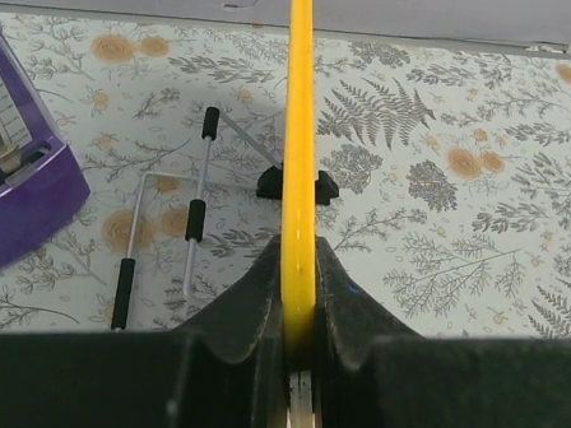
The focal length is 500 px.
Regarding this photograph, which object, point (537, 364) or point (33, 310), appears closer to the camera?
point (537, 364)

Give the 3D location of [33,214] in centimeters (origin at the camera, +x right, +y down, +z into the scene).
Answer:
(-17.5, 0.0, 35.4)

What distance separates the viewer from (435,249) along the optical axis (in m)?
0.478

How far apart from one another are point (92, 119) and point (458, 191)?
1.207 feet

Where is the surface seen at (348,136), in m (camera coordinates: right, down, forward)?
(0.066, -0.081, 0.518)

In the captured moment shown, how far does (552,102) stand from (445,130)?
0.659ft

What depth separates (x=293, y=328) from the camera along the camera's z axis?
3.76 inches

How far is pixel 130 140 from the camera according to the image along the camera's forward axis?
44.7 cm

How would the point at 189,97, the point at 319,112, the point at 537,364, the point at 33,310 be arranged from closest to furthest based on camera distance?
the point at 537,364, the point at 33,310, the point at 189,97, the point at 319,112

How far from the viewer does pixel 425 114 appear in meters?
0.567

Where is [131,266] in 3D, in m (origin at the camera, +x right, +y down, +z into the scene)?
(-0.117, 0.040, 0.390)

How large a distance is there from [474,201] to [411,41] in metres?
0.250

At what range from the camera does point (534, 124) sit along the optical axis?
2.007 ft

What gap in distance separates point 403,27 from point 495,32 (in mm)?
150

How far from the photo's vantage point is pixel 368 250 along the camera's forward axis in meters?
0.458

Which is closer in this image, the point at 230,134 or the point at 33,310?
the point at 33,310

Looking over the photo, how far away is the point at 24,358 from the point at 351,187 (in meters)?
0.461

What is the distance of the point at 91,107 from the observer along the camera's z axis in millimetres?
452

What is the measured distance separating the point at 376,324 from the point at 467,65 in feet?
2.066

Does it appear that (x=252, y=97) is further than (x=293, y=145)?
Yes

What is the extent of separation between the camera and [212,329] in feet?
0.265

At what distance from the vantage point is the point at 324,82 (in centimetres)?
54.8

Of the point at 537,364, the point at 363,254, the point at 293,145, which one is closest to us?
the point at 537,364
